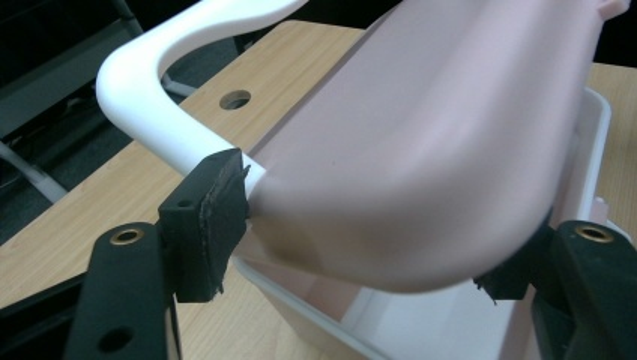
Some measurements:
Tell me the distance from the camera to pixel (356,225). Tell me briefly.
About 0.077 metres from the camera.

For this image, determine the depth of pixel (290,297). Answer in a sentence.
It's 0.154 metres away.

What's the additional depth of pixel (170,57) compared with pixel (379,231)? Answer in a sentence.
I'd say 0.073 metres.

